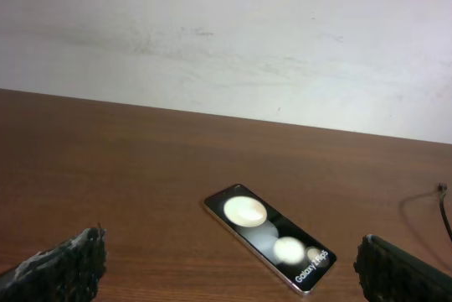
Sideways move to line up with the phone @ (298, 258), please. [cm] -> 6.9 centimeters right.
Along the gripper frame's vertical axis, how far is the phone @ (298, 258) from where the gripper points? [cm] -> 16.8 centimeters down.
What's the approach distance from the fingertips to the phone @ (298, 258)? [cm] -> 14.9 centimeters.
